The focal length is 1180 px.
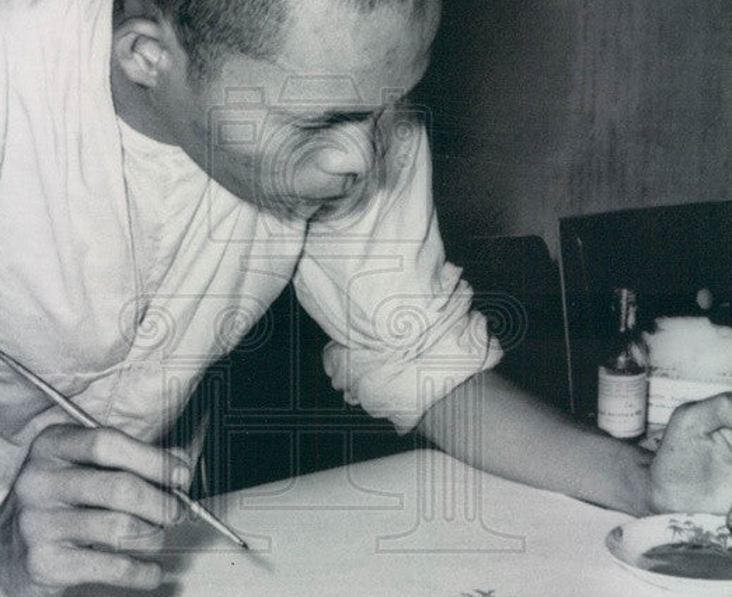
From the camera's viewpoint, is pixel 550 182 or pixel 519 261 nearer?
pixel 519 261

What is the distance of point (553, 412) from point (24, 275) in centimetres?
63

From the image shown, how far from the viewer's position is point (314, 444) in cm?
242

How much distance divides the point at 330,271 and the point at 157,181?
29 cm

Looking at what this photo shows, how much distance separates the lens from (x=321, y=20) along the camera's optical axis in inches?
41.7

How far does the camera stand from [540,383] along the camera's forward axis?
2.19 m

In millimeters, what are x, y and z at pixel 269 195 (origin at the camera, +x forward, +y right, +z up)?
(1277, -105, 112)

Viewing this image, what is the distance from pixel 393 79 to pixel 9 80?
0.43 meters

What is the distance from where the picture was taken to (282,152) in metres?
1.17

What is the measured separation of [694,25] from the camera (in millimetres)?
2835

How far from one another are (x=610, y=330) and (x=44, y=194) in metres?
0.88

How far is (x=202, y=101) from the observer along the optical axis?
1.17 m

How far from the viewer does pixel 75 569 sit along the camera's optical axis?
945mm

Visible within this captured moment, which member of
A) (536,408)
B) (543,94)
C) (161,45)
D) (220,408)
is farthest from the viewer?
(543,94)

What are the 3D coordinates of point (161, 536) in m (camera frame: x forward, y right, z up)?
(1.01, -0.18, -0.21)

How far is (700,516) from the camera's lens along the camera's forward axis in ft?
3.88

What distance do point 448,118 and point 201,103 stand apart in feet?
4.77

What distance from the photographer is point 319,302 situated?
1.56 metres

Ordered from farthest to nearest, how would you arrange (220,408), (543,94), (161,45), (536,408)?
(543,94) > (220,408) > (536,408) > (161,45)

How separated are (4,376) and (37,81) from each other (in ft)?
1.16

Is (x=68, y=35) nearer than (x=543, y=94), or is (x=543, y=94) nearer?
(x=68, y=35)

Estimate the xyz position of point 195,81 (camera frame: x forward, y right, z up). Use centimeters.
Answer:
(116, -17, 21)

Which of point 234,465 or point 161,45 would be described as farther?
point 234,465
